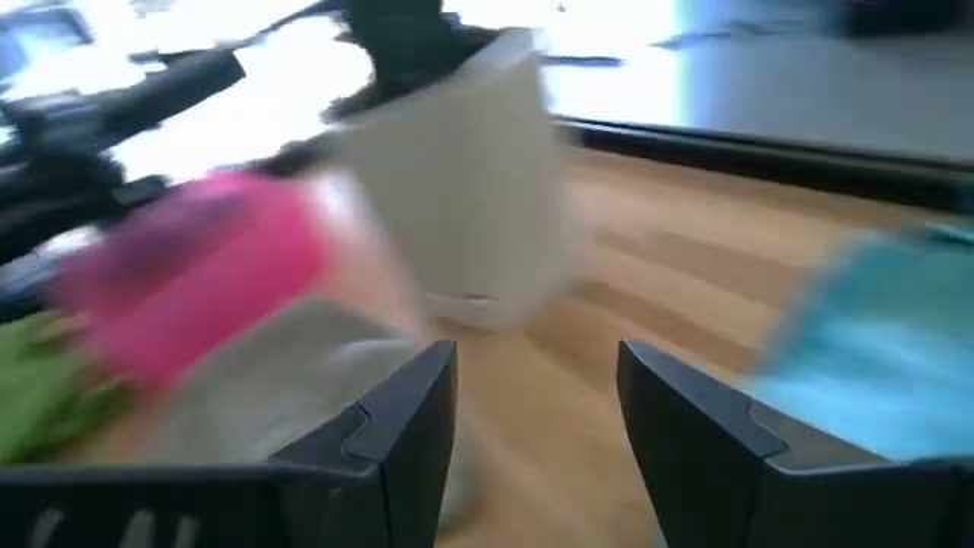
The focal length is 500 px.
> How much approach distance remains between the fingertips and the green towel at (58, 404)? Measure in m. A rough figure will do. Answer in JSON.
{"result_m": 0.20}
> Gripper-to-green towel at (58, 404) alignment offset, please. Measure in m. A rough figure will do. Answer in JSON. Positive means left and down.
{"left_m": 0.32, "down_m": 0.15}
